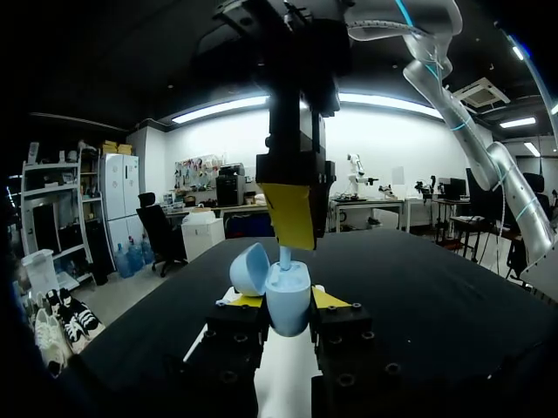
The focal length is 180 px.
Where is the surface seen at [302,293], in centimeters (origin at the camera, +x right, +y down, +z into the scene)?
(0.6, 4.0, 9.3)

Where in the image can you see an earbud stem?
(283,254)

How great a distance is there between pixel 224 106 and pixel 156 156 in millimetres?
1758

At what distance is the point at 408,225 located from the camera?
2699 mm

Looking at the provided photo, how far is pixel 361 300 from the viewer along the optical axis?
246 mm

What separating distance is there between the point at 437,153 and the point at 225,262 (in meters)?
4.271

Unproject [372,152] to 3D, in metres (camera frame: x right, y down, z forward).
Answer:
(1.439, -1.183, 2.896)

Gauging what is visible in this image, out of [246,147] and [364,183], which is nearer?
[364,183]

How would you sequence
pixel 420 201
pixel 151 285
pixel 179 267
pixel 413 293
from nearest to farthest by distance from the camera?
pixel 413 293 → pixel 151 285 → pixel 179 267 → pixel 420 201

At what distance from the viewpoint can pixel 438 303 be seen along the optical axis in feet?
0.617

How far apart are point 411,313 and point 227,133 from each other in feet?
11.641

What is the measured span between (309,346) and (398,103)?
361.4 cm

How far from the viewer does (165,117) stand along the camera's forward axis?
2581 mm

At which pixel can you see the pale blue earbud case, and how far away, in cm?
(286, 292), 8.9 cm

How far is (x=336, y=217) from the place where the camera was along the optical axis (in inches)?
92.68

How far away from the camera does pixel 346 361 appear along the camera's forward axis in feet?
0.168

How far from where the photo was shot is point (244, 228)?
277.0cm

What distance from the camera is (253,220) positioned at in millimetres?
2759
